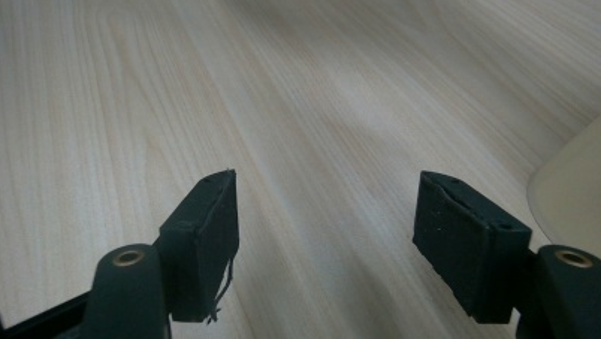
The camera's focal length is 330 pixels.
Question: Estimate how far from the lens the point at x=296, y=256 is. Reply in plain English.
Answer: Maybe 126 mm.

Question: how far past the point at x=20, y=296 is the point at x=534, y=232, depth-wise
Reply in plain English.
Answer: 23 mm behind.

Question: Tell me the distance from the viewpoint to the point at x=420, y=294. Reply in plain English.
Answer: Roughly 120 mm from the viewpoint.

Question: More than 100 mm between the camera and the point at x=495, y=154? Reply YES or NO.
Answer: YES

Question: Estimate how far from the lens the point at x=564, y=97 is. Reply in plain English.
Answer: 178 mm from the camera.

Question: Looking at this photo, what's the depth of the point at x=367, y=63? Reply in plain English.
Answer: 184 mm, roughly.

